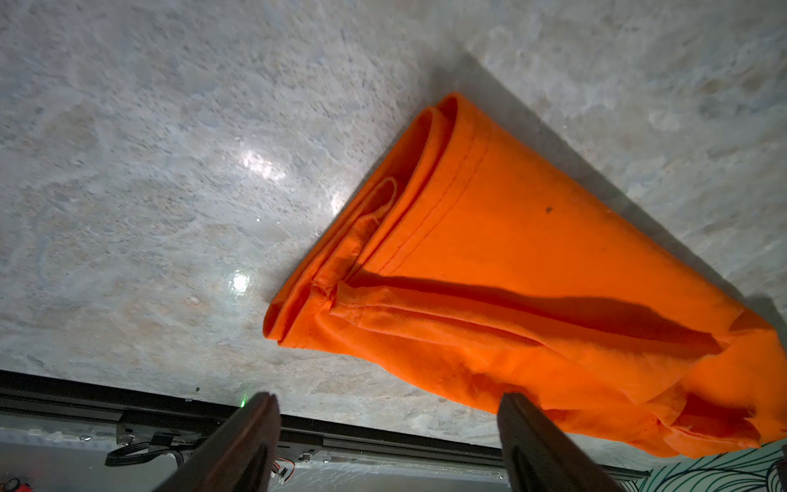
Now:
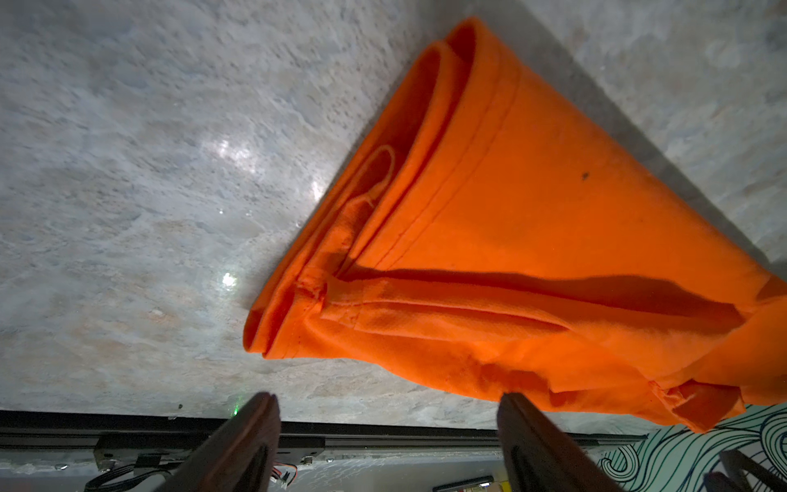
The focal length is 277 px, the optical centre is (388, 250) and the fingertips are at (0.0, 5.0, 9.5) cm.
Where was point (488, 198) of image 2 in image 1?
[471, 222]
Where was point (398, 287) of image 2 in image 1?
[396, 294]
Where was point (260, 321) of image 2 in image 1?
[279, 312]
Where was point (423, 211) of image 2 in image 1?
[417, 229]
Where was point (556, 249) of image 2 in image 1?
[534, 268]
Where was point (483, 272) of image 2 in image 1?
[469, 284]
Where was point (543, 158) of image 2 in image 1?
[515, 194]
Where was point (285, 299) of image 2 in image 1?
[301, 295]
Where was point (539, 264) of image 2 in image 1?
[518, 281]
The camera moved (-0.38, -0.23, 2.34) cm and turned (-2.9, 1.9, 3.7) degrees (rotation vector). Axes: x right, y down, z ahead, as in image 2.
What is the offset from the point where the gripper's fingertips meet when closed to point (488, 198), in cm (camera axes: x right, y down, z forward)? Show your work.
Match in image 1: (471, 222)
Lens distortion: small
With the camera's turn undone = (471, 222) rotated by (2.9, -1.9, -3.7) degrees = (459, 203)
Parallax in x = 459 - 488 = -29 px
Pixels from centre = 459 - 388 = 71 px
Depth = (focal length * move right - pixels from centre * move ahead) / parallax = (277 * (-0.38) - 71 * 2.34) / (-29) = (-105.26 - 166.14) / (-29) = -271.4 / (-29) = 9.4 cm
Right of the camera ~ 3.4 cm
Down from the camera ~ -1.6 cm
Offset = (right, down, depth) - fingertips = (3.4, -1.6, 9.4) - (0.0, 5.0, 9.5) = (3.4, -6.6, -0.1) cm
Between the fingers? no
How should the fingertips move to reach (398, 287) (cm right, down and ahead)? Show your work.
Match in image 1: (396, 294)
Lens distortion: small
With the camera's turn undone = (396, 294) rotated by (2.9, -1.9, -3.7) degrees = (389, 279)
Parallax in x = 389 - 398 = -9 px, too small to triangulate
Depth by eye ~ 12.1 cm
Right of the camera = (x - centre x) * depth / focal length = (398 - 388) * 12.1 / 277 = 0.4 cm
Down from the camera = (y - centre y) * depth / focal length = (287 - 250) * 12.1 / 277 = 1.6 cm
Offset = (right, down, depth) - fingertips = (0.4, 1.6, 12.1) - (0.0, 5.0, 9.5) = (0.4, -3.4, 2.6) cm
Between the fingers? no
